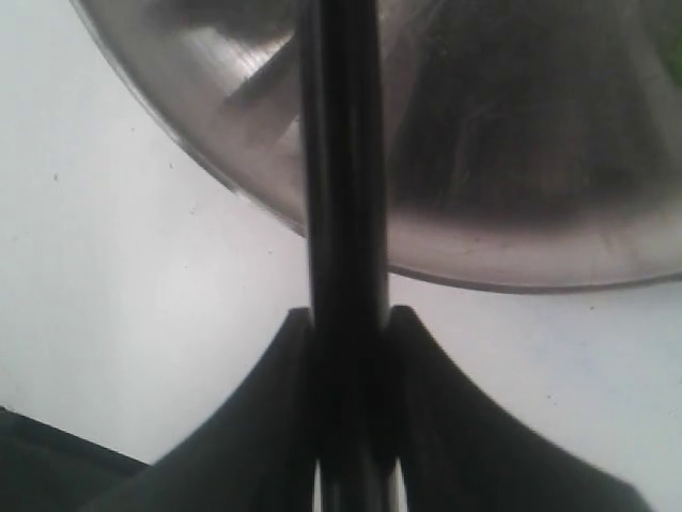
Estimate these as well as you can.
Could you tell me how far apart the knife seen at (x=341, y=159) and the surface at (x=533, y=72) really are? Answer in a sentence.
A string stretched from the knife seen at (x=341, y=159) to the surface at (x=533, y=72) would measure 87 mm.
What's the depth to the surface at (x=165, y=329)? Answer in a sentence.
The estimated depth of the surface at (x=165, y=329) from the camera is 238 mm.
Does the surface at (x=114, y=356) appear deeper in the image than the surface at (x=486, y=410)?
yes
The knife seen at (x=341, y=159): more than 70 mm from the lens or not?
yes
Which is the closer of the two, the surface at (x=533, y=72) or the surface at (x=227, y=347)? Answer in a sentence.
When the surface at (x=533, y=72) and the surface at (x=227, y=347) are compared by distance to the camera, the closer is the surface at (x=533, y=72).
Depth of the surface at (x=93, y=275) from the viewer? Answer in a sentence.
The surface at (x=93, y=275) sits 235 mm from the camera.
